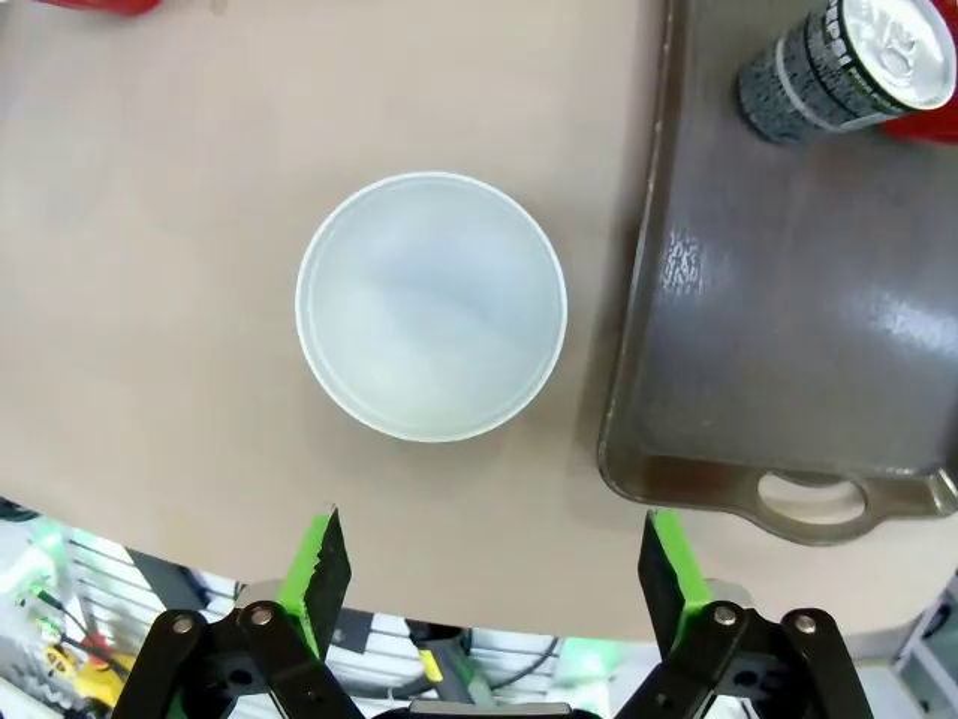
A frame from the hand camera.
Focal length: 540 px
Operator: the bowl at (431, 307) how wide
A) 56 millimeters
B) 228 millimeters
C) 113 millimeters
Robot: C
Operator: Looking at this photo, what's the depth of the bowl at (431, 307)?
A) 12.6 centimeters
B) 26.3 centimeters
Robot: B
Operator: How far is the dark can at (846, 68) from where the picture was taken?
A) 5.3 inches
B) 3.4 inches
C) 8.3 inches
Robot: A
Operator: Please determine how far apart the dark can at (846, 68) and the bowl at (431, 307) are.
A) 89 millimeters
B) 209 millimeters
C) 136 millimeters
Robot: B
